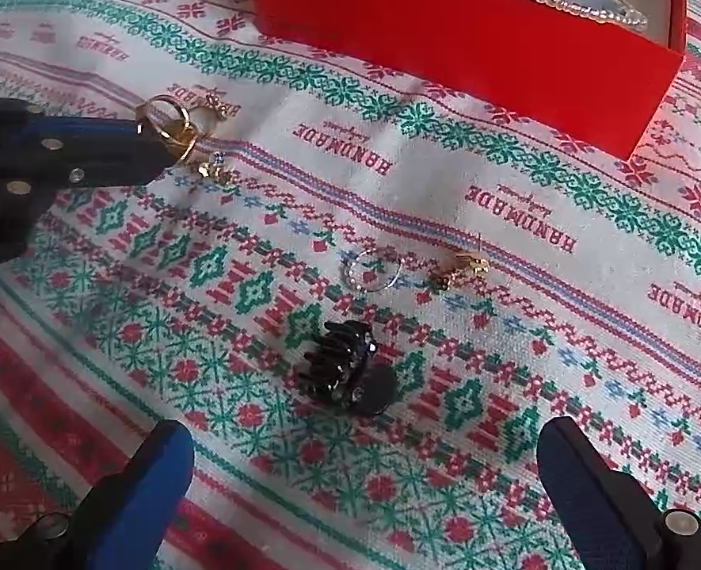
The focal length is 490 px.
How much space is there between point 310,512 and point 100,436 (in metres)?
0.065

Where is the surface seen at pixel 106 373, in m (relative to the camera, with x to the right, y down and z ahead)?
(-0.075, 0.027, 0.134)

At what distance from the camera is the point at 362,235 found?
16.1 cm

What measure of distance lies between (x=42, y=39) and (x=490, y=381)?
30.0 centimetres

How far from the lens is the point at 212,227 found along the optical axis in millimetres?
162

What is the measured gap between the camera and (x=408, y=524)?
11.0cm

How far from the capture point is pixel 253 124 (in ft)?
0.609

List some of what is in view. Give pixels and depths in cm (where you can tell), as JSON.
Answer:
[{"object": "small gold earring", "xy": [463, 265], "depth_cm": 15.1}, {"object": "red box", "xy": [468, 53], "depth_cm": 17.0}, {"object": "silver ring earring", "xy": [371, 267]}]

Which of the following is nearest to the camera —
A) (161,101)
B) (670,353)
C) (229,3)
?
(670,353)

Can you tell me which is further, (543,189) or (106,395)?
(543,189)

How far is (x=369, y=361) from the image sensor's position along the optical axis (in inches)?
5.25

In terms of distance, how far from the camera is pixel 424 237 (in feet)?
0.519

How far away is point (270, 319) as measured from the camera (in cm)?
14.6

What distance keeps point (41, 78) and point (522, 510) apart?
292 mm

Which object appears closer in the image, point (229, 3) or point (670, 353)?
point (670, 353)

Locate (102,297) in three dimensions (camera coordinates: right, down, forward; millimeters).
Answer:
(-84, 4, 150)

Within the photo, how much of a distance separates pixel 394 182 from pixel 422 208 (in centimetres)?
1.5

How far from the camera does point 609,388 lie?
131 mm
